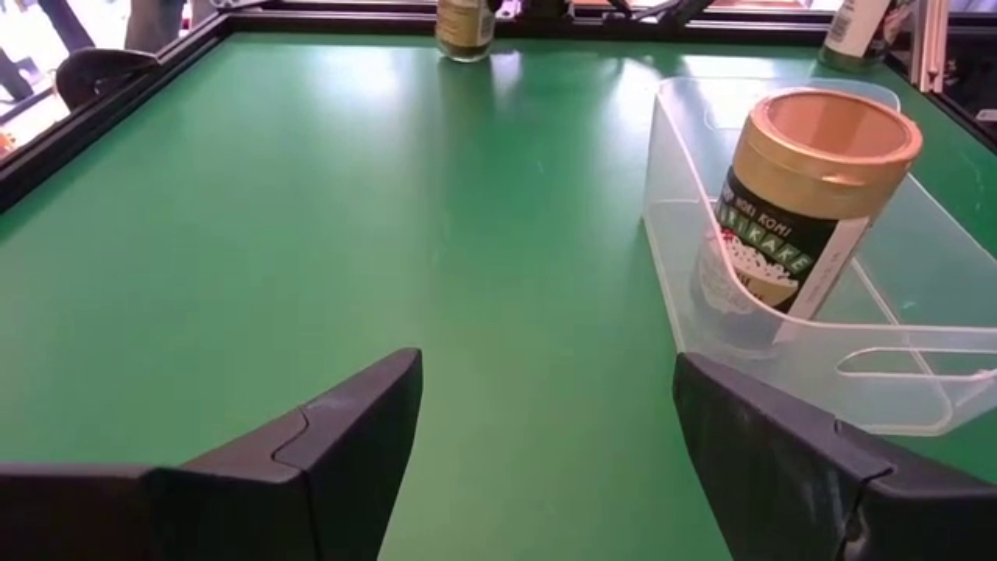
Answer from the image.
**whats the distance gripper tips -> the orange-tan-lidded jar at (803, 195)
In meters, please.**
My estimate: 0.121 m.

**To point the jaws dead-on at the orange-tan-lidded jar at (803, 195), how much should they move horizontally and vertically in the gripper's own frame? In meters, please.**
It's 0.091 m to the right and 0.026 m up in the gripper's frame.

